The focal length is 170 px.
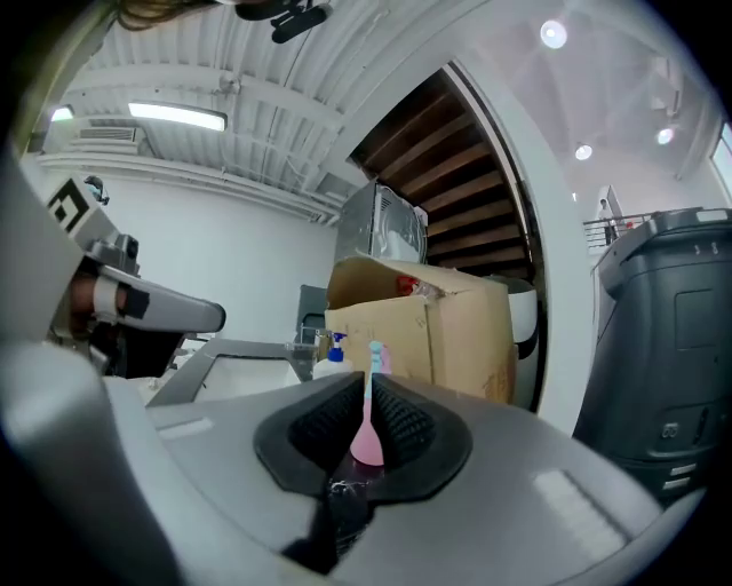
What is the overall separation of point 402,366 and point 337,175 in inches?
84.62

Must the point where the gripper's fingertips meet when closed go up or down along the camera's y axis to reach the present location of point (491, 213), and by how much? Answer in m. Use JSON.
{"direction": "up", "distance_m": 0.772}

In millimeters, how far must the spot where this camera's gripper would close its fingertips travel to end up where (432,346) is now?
187

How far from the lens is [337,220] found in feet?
8.862

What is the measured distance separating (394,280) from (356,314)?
0.437 m

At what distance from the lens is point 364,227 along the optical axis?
3.472 ft

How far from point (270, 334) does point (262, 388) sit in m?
2.109

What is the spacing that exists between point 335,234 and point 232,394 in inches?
115.72

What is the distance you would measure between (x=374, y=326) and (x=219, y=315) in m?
0.295

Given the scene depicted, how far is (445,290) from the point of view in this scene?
0.809 ft

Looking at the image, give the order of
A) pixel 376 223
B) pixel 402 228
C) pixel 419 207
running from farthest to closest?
1. pixel 419 207
2. pixel 402 228
3. pixel 376 223

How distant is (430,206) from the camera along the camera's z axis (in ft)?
5.518

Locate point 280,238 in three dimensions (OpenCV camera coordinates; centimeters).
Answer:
(-131.2, -77.1, 238.2)

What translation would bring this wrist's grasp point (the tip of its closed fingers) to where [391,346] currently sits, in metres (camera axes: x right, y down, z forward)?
(0.052, 0.055, 0.216)

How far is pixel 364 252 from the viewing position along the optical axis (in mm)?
1015

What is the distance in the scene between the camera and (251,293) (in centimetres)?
208.9

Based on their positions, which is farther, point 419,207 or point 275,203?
point 275,203

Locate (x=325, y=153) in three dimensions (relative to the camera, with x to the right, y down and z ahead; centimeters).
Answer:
(-43.8, -139.5, 147.9)

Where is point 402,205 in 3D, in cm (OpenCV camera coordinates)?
(24.4, -60.8, 115.9)

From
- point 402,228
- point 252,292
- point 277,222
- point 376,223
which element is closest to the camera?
point 376,223

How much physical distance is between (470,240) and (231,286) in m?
2.989

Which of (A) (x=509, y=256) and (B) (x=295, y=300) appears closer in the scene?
(A) (x=509, y=256)

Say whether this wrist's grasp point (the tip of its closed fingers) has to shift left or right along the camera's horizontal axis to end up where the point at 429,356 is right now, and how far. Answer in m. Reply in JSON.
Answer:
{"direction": "right", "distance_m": 0.103}

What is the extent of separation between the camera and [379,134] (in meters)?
1.374

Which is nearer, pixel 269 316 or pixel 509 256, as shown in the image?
pixel 509 256

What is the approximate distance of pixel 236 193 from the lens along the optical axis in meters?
1.855

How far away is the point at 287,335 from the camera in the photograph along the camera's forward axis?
232.8cm
